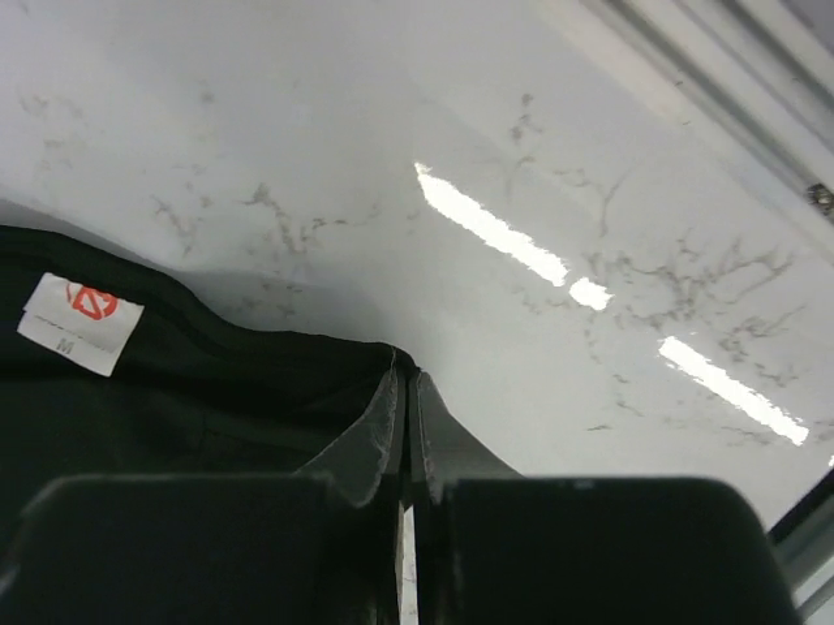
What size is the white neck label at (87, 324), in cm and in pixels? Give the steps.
Physical span ≈ 3.0 cm
Endpoints: (31, 296), (125, 343)
Span in the image = √((125 - 31)² + (343 - 296)²) = 105 px
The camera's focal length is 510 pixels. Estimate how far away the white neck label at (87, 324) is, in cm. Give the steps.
Depth = focal length · physical span / span in the image = 510 · 3.0 / 105 = 14.6 cm
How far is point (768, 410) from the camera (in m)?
0.201
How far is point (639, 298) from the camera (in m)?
0.179
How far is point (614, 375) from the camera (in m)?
0.188
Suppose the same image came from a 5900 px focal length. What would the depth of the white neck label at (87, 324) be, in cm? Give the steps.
Depth = focal length · physical span / span in the image = 5900 · 3.0 / 105 = 168.6 cm
